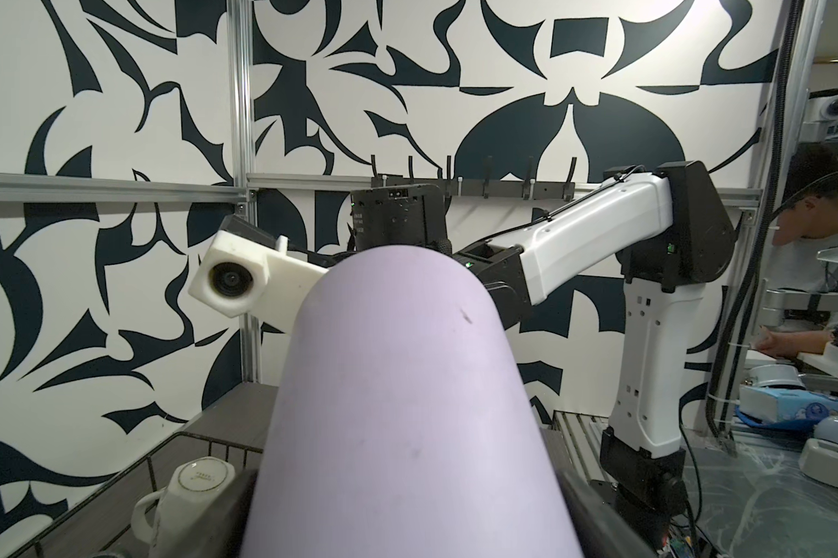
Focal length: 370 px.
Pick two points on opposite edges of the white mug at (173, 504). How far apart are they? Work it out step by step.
Actual size ≈ 12.6 cm
Edges: (141, 540), (215, 458)
Size in pixels = √((215 - 141)² + (540 - 458)²) = 110 px
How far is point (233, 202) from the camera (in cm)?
80.9
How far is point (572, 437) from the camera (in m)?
0.713
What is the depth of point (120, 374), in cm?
60.3
